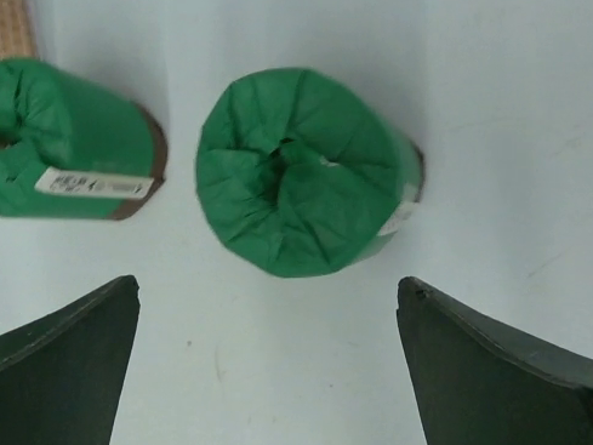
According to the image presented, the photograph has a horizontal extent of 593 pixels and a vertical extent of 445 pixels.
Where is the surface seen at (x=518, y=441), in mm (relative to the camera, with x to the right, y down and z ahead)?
(36, 35, 77)

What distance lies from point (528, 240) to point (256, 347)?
212 mm

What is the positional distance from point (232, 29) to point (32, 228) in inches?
11.11

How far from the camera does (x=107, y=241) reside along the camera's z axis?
0.43 m

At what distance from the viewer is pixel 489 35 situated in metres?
0.32

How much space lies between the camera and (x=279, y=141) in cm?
24.5

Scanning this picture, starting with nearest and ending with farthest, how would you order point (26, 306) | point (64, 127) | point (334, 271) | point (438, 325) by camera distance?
point (438, 325) < point (334, 271) < point (64, 127) < point (26, 306)

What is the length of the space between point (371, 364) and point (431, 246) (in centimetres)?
9.6

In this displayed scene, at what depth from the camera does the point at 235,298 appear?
0.38m

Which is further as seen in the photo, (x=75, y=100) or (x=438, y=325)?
(x=75, y=100)

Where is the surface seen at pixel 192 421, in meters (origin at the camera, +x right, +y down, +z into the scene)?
(-0.090, 0.172, 0.401)

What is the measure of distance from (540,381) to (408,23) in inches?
12.27

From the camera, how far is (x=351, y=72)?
348 mm

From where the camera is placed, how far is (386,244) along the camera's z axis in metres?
0.34

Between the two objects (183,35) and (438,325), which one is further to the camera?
(183,35)

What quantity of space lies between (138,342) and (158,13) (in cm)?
29.1

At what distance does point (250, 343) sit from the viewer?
1.247ft

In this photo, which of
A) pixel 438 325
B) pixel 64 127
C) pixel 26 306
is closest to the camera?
pixel 438 325

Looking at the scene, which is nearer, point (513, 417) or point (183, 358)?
point (513, 417)

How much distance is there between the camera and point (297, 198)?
239 millimetres

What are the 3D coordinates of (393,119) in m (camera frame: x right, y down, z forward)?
(0.068, -0.072, 0.337)

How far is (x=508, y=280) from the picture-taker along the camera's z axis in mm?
314

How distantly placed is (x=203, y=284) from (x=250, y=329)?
5.5 cm
